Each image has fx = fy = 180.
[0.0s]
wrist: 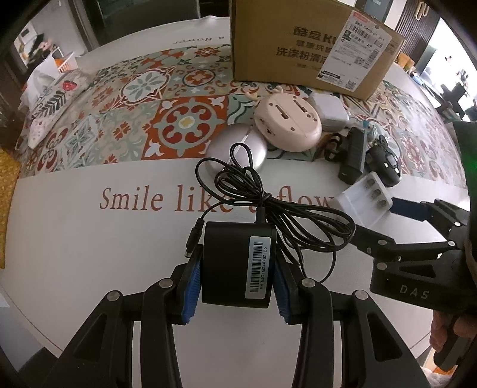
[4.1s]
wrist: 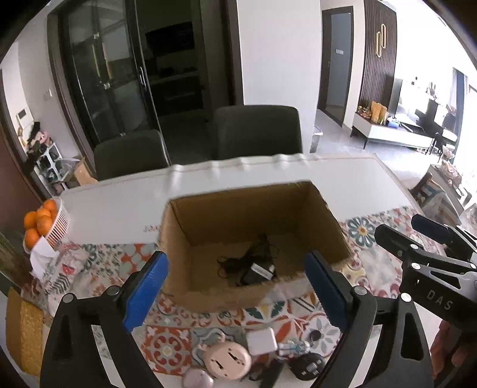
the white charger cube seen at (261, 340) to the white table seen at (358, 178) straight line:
54 cm
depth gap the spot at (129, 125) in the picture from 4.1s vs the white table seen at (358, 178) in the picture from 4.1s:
83 cm
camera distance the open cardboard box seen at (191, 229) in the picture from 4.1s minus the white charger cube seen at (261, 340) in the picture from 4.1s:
10 cm
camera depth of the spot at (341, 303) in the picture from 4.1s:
6 cm
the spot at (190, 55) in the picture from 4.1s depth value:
226 cm
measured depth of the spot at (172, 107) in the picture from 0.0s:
20 cm
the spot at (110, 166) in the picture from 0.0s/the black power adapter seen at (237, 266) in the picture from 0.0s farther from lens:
the spot at (110, 166) in the picture from 0.0s
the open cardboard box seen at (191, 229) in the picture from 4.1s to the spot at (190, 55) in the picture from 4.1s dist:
323 cm
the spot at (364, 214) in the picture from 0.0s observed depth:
16 cm
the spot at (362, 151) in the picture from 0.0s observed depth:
15 cm
